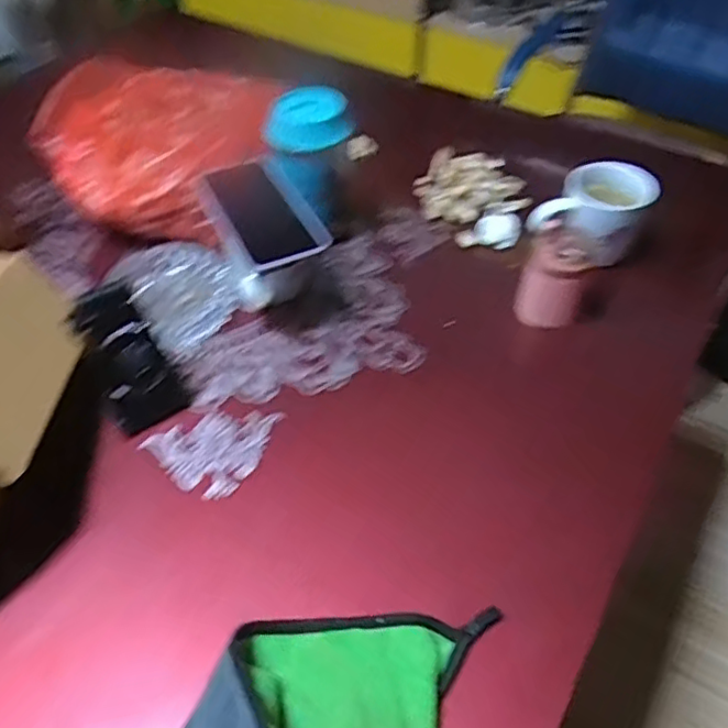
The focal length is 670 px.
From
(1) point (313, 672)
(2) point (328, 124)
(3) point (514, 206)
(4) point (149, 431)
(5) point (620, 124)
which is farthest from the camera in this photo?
(5) point (620, 124)

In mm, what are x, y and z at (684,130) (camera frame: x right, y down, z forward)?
(710, -518, 1480)

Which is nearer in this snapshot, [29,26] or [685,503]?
[685,503]

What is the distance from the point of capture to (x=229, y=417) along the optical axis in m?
0.58

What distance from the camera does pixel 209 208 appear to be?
63.1cm

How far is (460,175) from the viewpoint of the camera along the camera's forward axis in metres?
0.79

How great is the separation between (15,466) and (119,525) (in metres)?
0.10

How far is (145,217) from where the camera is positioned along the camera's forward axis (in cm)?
68.8

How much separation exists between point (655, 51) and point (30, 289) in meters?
1.32

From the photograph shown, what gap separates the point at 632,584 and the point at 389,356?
919 millimetres

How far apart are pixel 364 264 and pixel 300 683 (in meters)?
0.42

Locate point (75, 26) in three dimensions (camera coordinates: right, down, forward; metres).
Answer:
(-0.947, -1.105, 2.190)

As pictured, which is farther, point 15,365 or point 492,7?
point 492,7

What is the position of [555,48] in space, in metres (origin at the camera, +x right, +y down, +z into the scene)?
(0.521, -0.856, 1.814)

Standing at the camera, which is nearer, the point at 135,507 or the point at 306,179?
the point at 135,507

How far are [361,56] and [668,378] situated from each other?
145.8cm

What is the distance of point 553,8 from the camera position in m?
1.83

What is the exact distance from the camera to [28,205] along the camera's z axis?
78.1cm

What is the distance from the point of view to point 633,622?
123.4 cm

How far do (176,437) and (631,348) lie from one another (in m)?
1.24

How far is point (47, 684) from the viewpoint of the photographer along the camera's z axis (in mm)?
445

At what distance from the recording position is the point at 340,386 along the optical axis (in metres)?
0.60

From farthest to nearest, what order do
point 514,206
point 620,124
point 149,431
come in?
point 620,124 → point 514,206 → point 149,431
